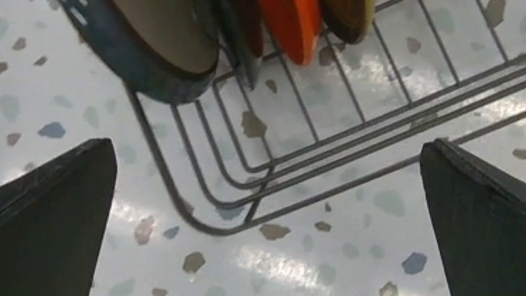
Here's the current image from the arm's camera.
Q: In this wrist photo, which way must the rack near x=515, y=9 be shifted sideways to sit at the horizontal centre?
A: left
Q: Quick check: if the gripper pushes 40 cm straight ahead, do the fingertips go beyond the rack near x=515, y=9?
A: yes
